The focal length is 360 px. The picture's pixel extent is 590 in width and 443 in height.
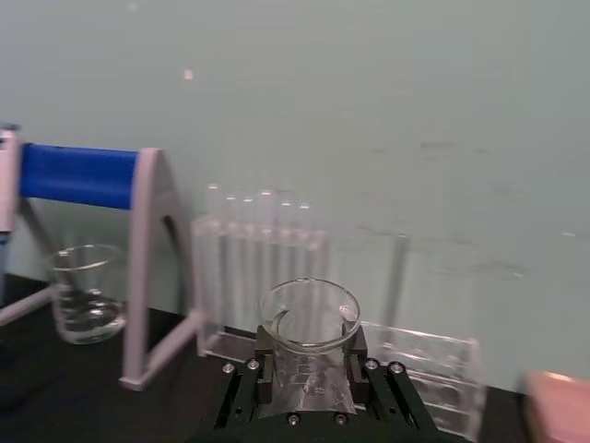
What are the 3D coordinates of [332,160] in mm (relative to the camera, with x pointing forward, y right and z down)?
(430, 47, -73)

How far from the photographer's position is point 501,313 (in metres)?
0.412

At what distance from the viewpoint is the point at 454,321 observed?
1.423 ft

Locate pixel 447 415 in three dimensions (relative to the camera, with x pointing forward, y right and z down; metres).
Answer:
(0.389, 0.167, 0.210)

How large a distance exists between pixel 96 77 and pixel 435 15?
1.476 ft

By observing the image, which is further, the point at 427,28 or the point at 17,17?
the point at 17,17

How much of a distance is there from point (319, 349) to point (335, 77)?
33.7 cm

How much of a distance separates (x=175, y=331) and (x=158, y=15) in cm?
42.0

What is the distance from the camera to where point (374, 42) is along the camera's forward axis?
1.244 feet

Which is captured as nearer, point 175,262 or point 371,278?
point 371,278

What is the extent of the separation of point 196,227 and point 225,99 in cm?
16.5

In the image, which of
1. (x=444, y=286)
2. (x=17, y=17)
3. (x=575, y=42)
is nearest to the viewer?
(x=575, y=42)

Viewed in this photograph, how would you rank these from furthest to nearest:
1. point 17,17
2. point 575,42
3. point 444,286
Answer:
point 17,17 > point 444,286 > point 575,42

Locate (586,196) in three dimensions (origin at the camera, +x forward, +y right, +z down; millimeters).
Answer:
(353, 289, -25)

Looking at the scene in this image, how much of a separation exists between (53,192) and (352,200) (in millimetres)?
376

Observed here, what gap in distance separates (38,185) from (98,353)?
0.767 feet

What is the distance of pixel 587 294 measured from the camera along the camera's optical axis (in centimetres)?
37.7

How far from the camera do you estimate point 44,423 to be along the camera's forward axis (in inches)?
14.72

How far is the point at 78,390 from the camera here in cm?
41.9

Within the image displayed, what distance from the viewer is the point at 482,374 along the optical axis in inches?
17.29

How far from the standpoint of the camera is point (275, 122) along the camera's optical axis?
0.441 meters

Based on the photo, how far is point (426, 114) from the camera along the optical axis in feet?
1.252

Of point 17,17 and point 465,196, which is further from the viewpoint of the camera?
point 17,17
